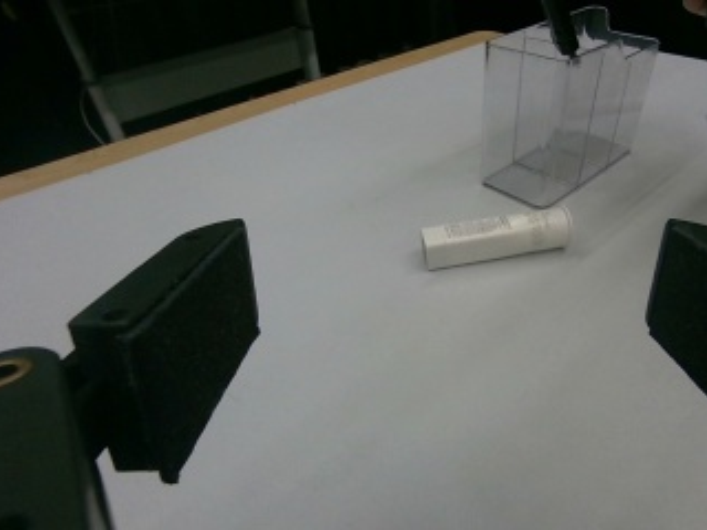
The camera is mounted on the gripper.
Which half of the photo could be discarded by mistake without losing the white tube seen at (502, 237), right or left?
left

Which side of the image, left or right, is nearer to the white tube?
right

